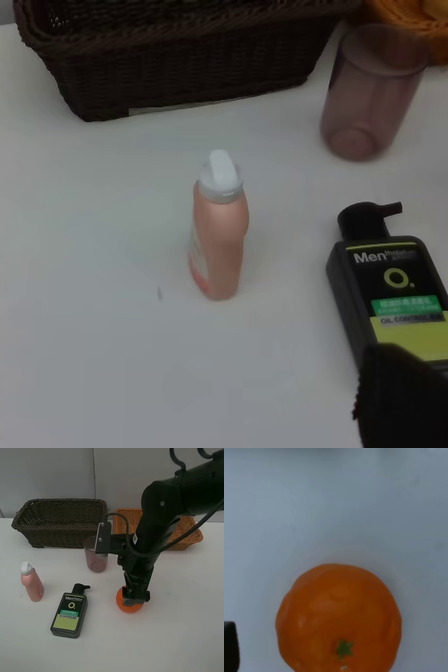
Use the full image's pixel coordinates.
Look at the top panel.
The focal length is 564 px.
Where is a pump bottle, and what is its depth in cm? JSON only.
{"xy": [390, 300], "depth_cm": 37.1}
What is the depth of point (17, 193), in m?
0.487
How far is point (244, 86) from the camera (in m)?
0.535
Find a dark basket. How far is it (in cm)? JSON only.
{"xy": [181, 47], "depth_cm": 47.4}
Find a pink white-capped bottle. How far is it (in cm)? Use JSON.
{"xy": [219, 233], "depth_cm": 35.6}
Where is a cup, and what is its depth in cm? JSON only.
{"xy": [369, 94], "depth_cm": 43.4}
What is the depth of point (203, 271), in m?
0.400
